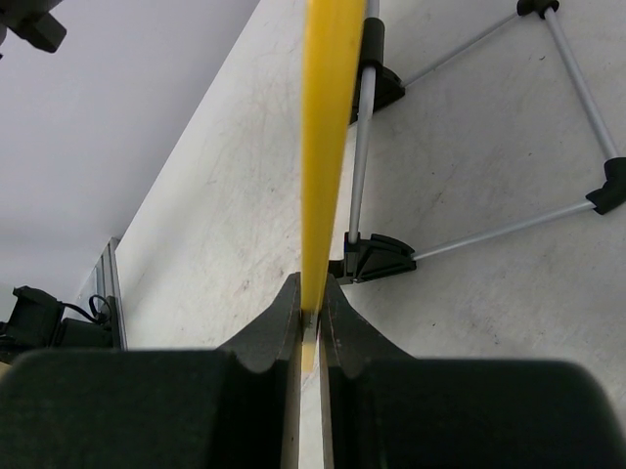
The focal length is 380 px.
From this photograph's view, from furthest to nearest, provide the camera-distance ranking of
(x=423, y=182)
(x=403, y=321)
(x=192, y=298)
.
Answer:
1. (x=192, y=298)
2. (x=423, y=182)
3. (x=403, y=321)

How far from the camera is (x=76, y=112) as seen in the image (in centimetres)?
66.7

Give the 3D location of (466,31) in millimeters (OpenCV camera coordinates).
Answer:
(108, -148, 269)

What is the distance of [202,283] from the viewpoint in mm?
419

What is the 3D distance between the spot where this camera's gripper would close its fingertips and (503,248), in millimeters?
107

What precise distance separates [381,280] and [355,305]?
0.97 inches

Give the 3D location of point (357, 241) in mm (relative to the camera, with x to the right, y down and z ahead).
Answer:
(27, 1, 235)

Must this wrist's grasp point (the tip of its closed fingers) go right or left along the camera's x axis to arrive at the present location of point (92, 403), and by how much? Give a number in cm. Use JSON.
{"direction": "left", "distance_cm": 1.6}

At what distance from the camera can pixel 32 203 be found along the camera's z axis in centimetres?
69.5

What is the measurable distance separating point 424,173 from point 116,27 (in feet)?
2.13

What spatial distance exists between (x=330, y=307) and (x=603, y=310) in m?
0.12

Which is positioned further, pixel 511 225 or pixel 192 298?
pixel 192 298

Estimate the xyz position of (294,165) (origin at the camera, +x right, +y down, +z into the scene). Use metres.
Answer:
(-0.019, -0.072, 0.372)

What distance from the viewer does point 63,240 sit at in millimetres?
747

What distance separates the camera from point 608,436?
0.03 metres

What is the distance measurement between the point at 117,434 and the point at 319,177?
0.05 m

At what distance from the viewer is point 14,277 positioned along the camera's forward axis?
0.73 m

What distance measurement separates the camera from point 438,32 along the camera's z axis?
0.951 feet

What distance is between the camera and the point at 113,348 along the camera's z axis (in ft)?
1.69

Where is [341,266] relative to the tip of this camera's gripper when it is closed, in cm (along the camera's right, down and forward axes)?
(1.9, 0.0, 9.9)

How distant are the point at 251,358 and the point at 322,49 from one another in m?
0.05

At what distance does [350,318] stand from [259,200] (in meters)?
0.32

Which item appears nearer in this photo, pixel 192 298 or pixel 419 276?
pixel 419 276

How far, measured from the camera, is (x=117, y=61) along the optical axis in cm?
66.2

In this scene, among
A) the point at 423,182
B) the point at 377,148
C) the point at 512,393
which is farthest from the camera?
the point at 377,148

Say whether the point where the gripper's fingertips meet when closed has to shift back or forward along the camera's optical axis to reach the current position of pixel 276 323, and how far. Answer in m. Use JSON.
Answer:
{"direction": "back", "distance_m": 0.058}

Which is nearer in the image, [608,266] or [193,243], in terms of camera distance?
[608,266]
